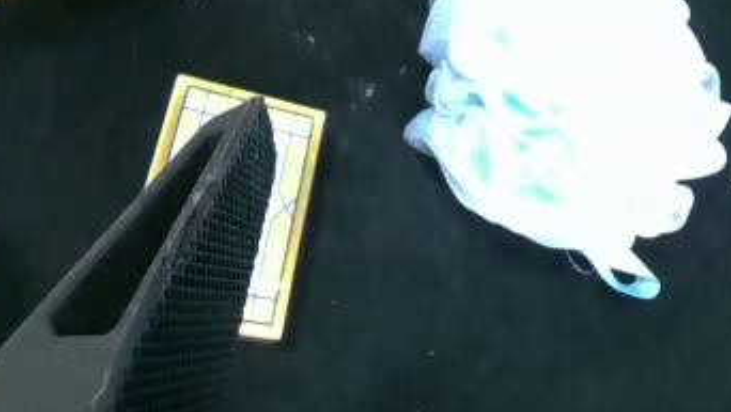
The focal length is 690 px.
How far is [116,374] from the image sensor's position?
7.5 centimetres

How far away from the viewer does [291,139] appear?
300 millimetres

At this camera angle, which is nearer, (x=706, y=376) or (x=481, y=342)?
(x=481, y=342)

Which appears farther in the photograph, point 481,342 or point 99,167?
point 481,342

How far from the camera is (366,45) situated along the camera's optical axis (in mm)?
338

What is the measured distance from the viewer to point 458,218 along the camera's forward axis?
33.0 centimetres

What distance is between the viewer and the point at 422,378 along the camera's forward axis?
1.009 feet

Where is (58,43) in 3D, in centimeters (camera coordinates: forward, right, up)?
(29.8, -12.4, 6.7)

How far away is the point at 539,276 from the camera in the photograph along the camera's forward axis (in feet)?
1.098

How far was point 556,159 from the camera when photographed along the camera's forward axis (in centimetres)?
26.4

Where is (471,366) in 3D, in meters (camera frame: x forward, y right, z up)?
(0.315, 0.049, -0.071)

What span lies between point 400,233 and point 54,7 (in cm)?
17.5

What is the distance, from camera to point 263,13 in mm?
327

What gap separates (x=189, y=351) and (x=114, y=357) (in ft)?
0.050

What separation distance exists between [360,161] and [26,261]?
136 mm

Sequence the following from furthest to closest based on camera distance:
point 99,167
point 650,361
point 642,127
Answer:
point 650,361, point 99,167, point 642,127

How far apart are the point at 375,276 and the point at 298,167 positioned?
0.059 meters

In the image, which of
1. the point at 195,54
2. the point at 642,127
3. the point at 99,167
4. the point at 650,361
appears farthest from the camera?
the point at 650,361

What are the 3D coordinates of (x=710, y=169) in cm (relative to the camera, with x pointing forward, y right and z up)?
(29.2, 15.6, 1.6)

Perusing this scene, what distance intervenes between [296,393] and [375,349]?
0.121 feet

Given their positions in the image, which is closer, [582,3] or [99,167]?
[582,3]

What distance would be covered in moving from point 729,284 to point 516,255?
5.25 inches

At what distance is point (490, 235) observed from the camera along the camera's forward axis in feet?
1.092
